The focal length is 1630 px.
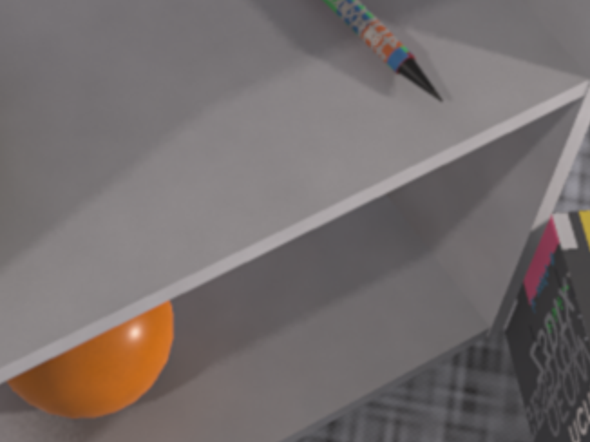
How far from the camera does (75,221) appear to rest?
45.3 centimetres

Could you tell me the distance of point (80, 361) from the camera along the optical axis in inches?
21.39

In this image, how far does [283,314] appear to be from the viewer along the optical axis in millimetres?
620

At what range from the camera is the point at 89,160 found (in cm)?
46.5

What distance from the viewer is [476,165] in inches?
22.94

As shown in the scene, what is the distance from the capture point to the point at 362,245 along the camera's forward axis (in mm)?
641

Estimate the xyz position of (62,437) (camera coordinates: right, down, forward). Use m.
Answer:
(-0.084, 0.078, 0.582)

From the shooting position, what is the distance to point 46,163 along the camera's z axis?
0.463 metres

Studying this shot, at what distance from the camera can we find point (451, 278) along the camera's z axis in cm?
63.6

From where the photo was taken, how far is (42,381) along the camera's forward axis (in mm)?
548
